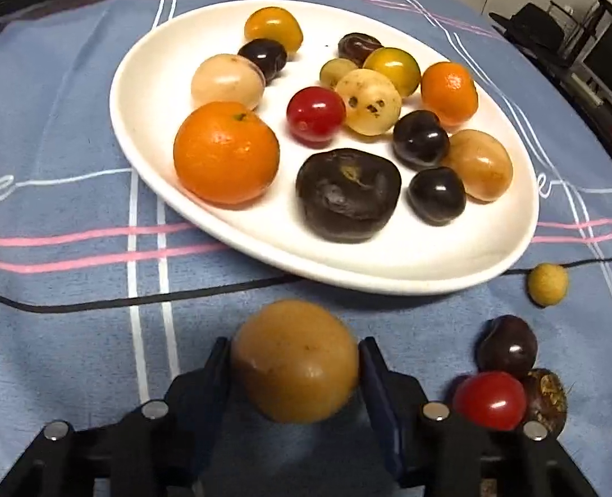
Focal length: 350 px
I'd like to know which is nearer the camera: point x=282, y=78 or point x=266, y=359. Point x=266, y=359.
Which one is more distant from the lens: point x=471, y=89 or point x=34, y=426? Point x=471, y=89.
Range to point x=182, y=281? 132 mm.
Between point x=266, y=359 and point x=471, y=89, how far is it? 216 mm.
